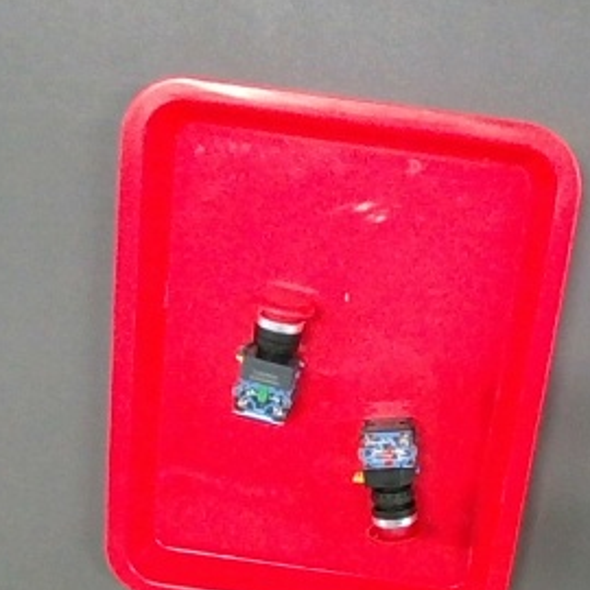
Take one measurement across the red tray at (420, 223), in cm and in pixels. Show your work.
Real size ≈ 26.6 cm
Opposite edges: (115, 330), (545, 389)
Size in the image = sqrt((545 - 115)^2 + (389 - 330)^2) = 434 px
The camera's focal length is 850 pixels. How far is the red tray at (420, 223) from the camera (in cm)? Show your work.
Distance from the camera = focal length * real size / size in the image = 850 * 26.6 / 434 = 52.1 cm
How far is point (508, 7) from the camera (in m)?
0.48
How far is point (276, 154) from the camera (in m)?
0.50
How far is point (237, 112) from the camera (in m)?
0.49
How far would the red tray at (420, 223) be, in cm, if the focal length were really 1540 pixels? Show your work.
Distance from the camera = focal length * real size / size in the image = 1540 * 26.6 / 434 = 94.4 cm
